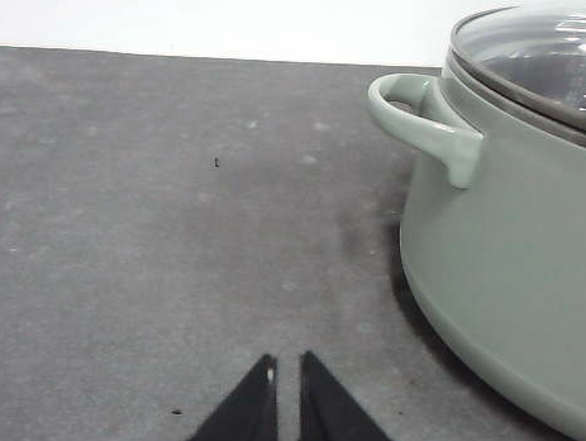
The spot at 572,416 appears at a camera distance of 22.5 cm.
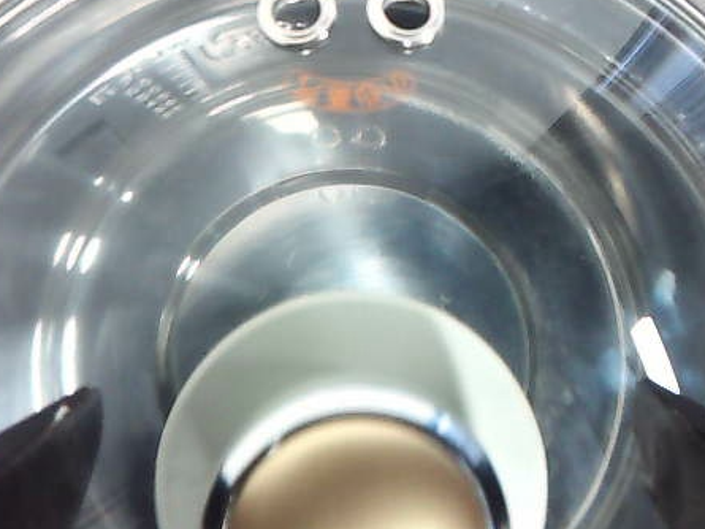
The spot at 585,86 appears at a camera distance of 17.2 cm.
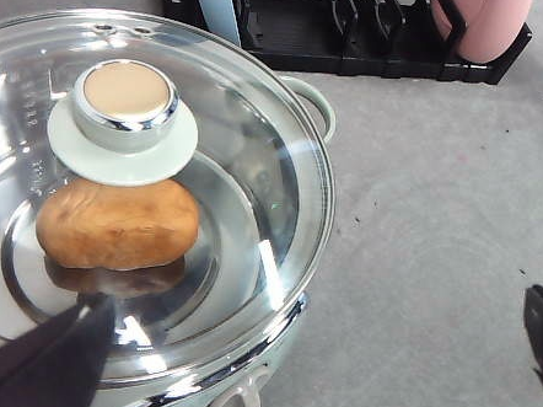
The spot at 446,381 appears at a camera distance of 43.9 cm.
